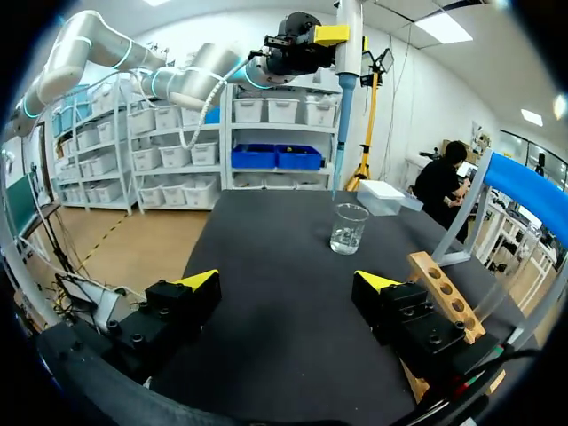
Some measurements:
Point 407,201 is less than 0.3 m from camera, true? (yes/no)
no
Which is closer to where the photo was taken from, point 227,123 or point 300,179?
point 227,123
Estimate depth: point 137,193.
1.69 m
